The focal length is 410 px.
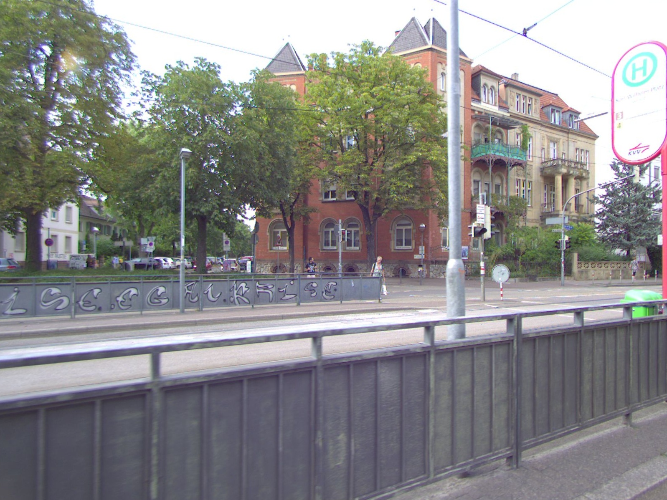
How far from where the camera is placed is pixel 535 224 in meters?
37.6

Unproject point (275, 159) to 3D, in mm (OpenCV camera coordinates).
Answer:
(-3088, -4621, 21986)

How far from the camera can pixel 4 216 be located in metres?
34.1

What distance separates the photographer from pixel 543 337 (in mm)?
7565

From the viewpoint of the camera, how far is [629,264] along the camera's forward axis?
3238cm

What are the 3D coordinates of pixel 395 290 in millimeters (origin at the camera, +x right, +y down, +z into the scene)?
(2812, 1788, 18621)

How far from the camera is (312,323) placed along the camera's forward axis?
9058mm

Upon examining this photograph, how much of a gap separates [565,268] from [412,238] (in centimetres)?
1156

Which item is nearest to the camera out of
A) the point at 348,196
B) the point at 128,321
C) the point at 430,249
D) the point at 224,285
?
the point at 128,321

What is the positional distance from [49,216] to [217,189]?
31594mm

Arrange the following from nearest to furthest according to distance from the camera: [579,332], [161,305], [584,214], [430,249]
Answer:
[579,332] → [161,305] → [430,249] → [584,214]

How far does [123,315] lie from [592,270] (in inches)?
1315

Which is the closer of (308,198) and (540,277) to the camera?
(540,277)

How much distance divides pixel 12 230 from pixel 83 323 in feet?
104

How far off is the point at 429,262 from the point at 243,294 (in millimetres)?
21269

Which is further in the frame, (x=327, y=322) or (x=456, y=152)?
(x=327, y=322)

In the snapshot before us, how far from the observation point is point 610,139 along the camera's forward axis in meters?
4.32

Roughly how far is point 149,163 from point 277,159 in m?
6.31

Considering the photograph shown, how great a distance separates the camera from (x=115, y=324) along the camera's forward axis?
8.25 m

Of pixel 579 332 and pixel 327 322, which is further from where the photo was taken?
pixel 327 322

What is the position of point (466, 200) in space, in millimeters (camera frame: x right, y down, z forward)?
(10719, -3842, 32775)

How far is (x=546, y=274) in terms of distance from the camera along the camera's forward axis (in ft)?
94.0

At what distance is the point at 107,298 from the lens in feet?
32.9
